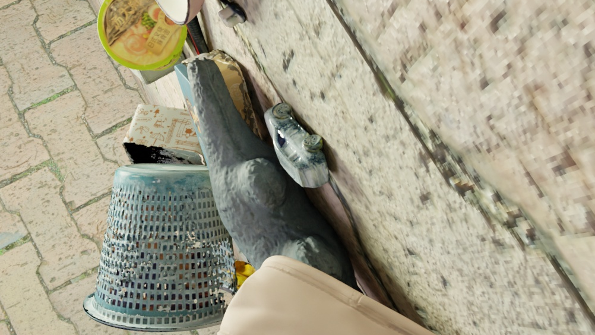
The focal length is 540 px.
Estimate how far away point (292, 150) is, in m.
0.453
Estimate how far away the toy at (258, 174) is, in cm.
54.0
